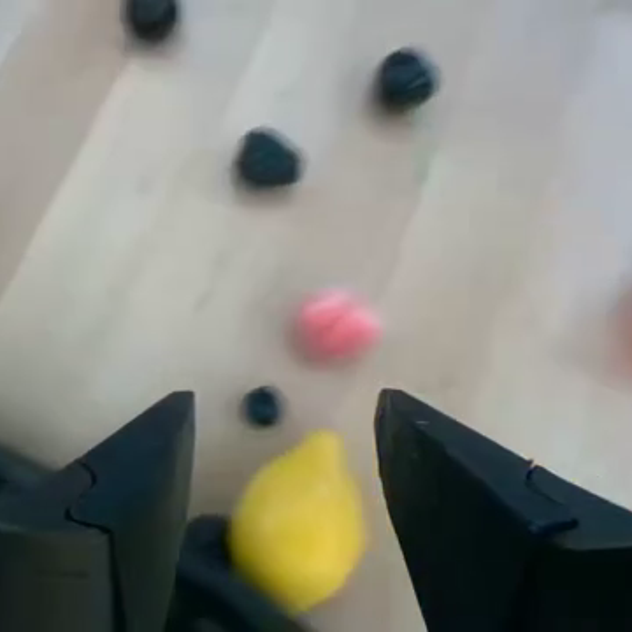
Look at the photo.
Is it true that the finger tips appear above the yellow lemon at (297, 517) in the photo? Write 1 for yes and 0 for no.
1.
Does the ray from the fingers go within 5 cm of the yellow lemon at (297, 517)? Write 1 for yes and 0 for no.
0
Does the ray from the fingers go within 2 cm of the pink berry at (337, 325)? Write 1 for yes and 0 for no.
0
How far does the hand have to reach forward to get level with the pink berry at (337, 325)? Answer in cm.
Approximately 10.4 cm.
